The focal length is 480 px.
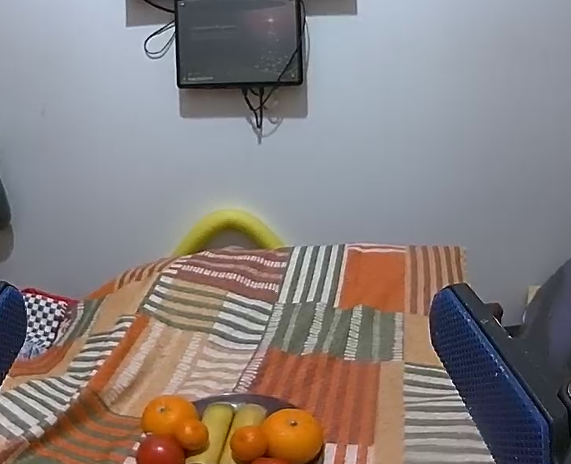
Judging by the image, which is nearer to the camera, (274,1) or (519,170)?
(274,1)

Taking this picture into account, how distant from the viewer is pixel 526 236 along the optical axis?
1.59 metres

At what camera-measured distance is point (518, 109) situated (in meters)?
1.47

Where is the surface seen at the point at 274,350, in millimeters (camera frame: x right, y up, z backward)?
(-14, -175, -703)

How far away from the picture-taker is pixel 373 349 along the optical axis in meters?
0.71

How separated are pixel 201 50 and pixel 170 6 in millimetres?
217

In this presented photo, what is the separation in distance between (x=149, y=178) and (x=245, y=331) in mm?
1003

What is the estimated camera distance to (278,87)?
1492 millimetres

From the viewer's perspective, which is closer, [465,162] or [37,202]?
[465,162]

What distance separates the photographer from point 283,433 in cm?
46.9

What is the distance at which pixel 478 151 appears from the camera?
1517 mm

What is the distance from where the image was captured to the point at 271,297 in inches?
32.09

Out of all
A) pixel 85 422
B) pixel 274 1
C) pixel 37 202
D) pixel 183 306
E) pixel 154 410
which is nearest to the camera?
pixel 154 410

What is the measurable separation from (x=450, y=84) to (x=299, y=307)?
3.378 feet

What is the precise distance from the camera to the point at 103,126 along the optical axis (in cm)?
155.6

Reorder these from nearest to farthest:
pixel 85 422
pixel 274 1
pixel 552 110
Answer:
pixel 85 422 < pixel 274 1 < pixel 552 110

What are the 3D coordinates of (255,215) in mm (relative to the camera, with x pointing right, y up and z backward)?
(-101, 55, -1620)

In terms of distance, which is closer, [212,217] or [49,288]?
[212,217]

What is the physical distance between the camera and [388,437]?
0.52 meters

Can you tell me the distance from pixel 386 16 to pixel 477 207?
0.71 m

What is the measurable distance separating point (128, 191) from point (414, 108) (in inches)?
39.75

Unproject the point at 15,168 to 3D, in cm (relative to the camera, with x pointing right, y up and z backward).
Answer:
(-101.8, 21.5, -161.4)

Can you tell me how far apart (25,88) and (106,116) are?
35.6 centimetres
